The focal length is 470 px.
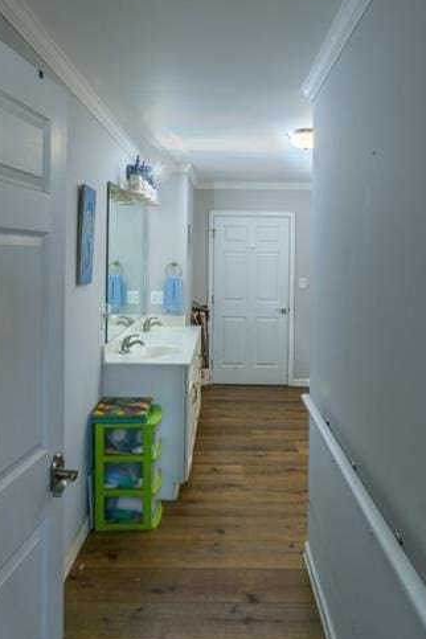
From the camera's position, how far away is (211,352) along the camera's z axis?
5538 mm

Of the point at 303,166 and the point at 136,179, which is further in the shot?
the point at 303,166

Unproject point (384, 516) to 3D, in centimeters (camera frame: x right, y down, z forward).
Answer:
(44, 50, 129)

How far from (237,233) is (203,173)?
2.97 ft

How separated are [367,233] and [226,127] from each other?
1.87m

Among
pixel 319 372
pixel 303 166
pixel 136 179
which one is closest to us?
pixel 319 372

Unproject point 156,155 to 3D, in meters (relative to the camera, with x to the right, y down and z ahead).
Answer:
(-0.48, -1.41, 3.90)

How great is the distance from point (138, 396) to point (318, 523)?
1.28 m

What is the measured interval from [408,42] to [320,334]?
52.0 inches

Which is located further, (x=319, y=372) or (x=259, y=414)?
(x=259, y=414)

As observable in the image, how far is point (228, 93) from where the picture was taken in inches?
89.0

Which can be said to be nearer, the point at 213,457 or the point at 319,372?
the point at 319,372

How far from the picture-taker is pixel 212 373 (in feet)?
18.2

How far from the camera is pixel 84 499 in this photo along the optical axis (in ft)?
8.89

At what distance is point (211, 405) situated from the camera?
16.0 ft

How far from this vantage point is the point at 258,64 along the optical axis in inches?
74.3

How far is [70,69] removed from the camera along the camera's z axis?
78.7 inches

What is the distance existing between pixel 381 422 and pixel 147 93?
1931 millimetres

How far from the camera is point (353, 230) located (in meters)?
1.52

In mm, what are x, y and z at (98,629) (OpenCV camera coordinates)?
(-457, 1222, 2106)

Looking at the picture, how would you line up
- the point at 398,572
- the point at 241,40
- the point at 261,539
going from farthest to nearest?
the point at 261,539 > the point at 241,40 > the point at 398,572

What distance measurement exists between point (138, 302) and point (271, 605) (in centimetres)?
245

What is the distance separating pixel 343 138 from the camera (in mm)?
1628
